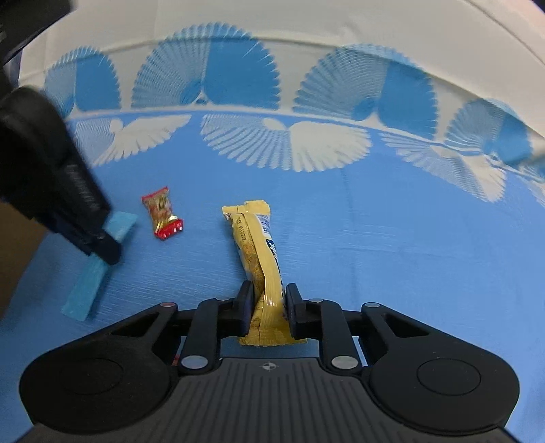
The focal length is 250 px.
### In this picture, how far from the camera is pixel [283, 275]? Roughly is fine. Tell me briefly.
It's roughly 19 centimetres from the lens.

### What is the Euclidean distance between pixel [126, 172] and pixel [287, 247]? Roughly is fine. Tell me briefly.
Just about 23 centimetres.

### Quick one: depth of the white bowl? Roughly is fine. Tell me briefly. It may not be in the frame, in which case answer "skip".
skip

### At which pixel can you see a yellow bar, and how far away, in centimeters? It may not be in the frame, in which case answer "skip".
[262, 259], 15 centimetres

